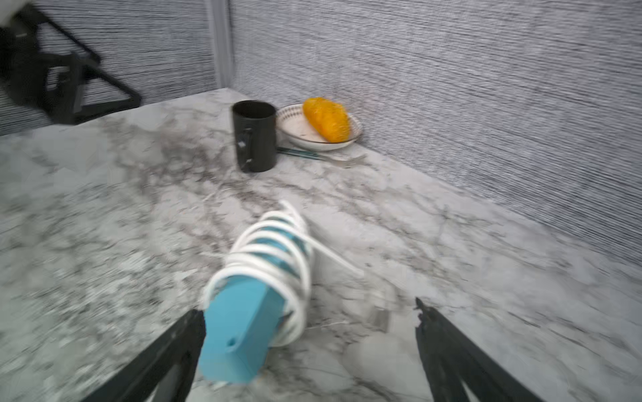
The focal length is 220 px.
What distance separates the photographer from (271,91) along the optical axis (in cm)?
69.3

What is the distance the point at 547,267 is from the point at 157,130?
0.778m

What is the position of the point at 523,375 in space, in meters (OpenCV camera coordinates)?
(0.212, 0.168, 0.226)

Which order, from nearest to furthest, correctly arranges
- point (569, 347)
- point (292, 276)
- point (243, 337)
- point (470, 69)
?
point (243, 337) < point (292, 276) < point (569, 347) < point (470, 69)

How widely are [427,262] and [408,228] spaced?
0.200 feet

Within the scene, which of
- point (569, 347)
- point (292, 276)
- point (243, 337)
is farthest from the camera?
point (569, 347)

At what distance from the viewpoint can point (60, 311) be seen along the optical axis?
223 millimetres

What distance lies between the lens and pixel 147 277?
259 mm

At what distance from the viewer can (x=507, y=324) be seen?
10.36 inches

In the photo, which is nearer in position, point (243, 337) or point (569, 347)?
point (243, 337)

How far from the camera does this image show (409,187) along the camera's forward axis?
46.3 cm

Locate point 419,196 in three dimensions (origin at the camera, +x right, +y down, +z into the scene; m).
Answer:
(0.209, 0.002, 0.443)

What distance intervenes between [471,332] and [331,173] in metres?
0.317

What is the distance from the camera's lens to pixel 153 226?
1.027 ft

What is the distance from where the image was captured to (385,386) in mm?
206

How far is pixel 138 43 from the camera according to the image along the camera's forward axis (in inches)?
22.73

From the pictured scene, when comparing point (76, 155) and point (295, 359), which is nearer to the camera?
point (295, 359)

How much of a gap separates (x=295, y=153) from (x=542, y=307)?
452 mm

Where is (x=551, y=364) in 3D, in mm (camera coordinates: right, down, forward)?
(250, 166, 235)

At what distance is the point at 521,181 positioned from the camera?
391 millimetres

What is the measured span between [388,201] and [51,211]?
0.517 m

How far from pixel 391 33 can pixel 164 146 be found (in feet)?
1.680

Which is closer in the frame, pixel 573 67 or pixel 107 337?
pixel 107 337
